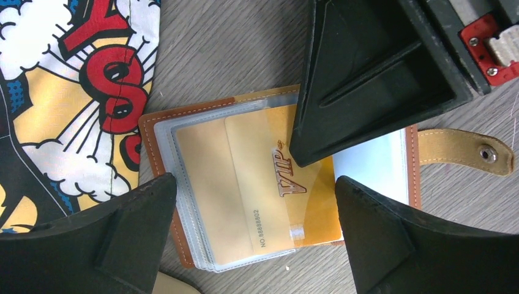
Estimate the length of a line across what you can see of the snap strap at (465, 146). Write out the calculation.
Actual size ≈ 1.9 cm
Edges: (463, 165), (468, 132)
Apparent size = √((468 − 463)² + (165 − 132)²) = 33 px
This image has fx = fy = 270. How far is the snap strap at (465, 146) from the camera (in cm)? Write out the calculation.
Distance = focal length × actual size / apparent size = 270 × 1.9 / 33 = 15.5 cm
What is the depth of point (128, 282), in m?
0.094
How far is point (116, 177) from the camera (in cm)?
16.4
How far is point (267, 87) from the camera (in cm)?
15.5
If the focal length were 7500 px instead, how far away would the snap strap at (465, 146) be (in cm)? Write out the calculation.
Distance = focal length × actual size / apparent size = 7500 × 1.9 / 33 = 431.8 cm
